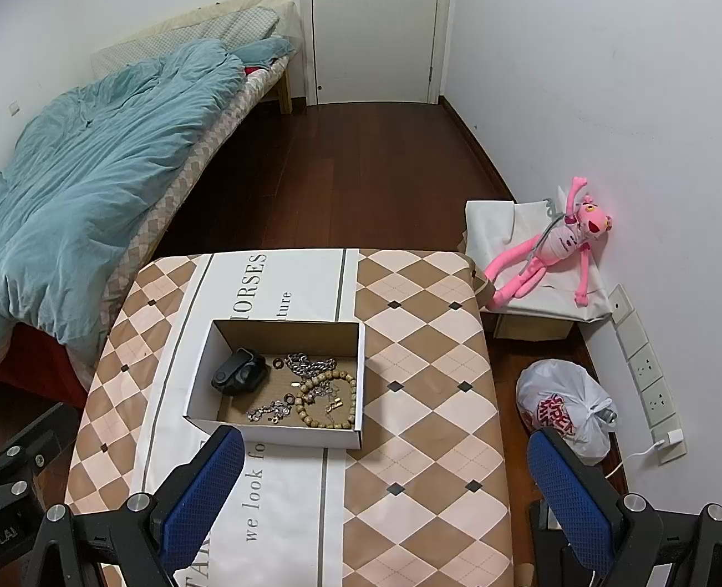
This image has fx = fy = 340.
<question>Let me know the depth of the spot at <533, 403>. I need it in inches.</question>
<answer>approx. 28 inches</answer>
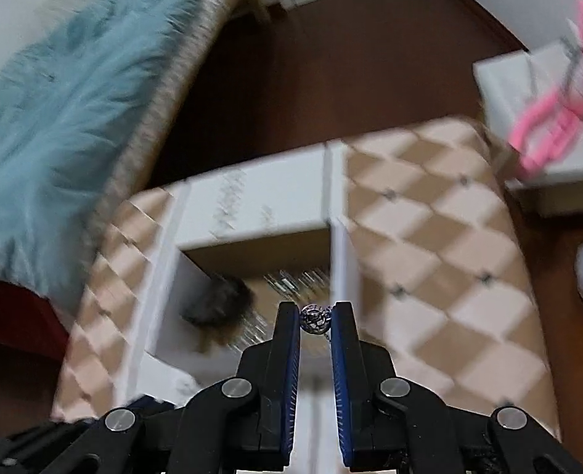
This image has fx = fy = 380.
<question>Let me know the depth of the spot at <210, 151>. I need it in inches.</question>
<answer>approx. 57 inches</answer>
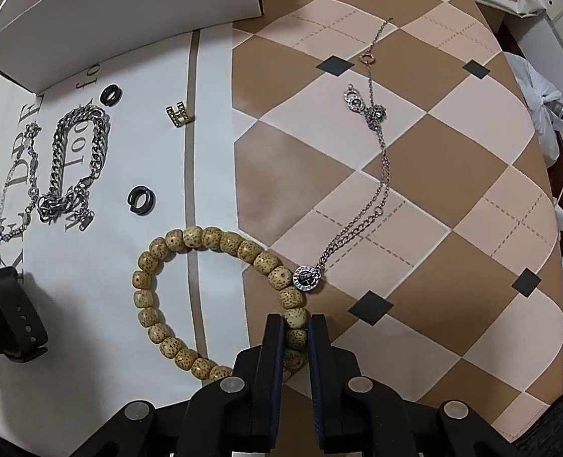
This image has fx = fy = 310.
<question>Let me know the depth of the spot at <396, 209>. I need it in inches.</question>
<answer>approx. 5 inches</answer>
